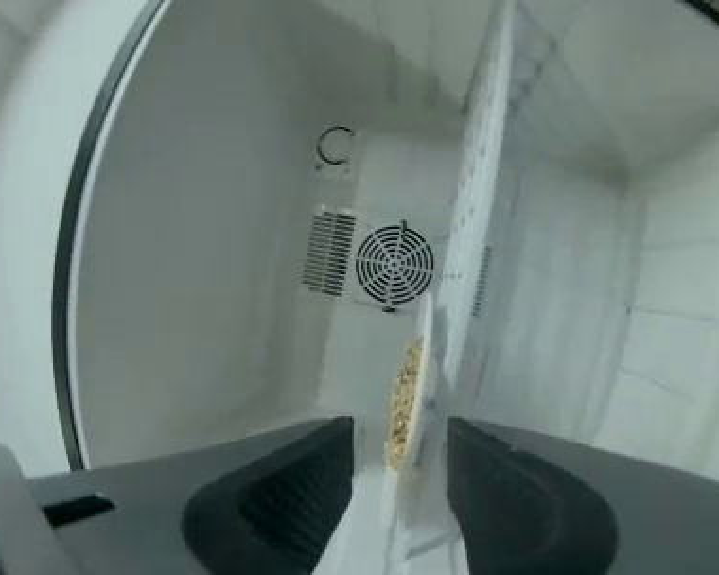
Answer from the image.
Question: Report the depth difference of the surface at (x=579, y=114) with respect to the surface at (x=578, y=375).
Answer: -69 mm

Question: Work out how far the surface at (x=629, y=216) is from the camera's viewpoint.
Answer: 232 mm

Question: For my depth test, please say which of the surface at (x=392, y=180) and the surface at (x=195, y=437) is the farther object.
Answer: The surface at (x=392, y=180)

